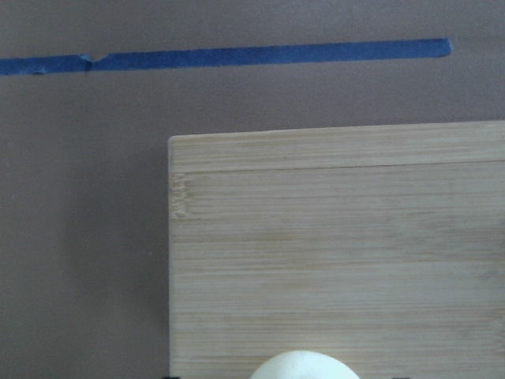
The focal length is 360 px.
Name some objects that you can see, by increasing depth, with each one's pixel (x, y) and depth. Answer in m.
1. bamboo cutting board: [379, 251], 0.173 m
2. blue tape strip: [433, 47], 0.196 m

